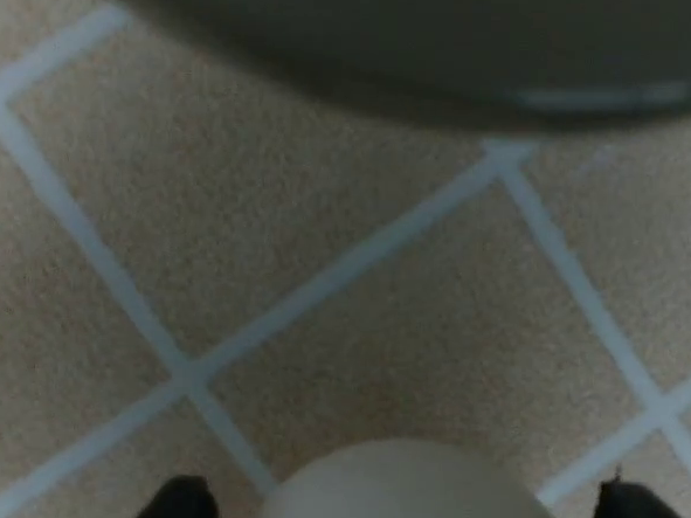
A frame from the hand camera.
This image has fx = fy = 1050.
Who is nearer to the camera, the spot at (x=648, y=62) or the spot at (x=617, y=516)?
The spot at (x=617, y=516)
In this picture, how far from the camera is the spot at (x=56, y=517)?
125 millimetres
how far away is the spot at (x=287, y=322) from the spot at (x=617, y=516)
46 millimetres
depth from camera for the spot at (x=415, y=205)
131 millimetres
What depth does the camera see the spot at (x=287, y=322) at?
128 millimetres
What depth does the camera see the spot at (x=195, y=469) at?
127 millimetres
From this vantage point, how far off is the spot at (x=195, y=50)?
127 millimetres
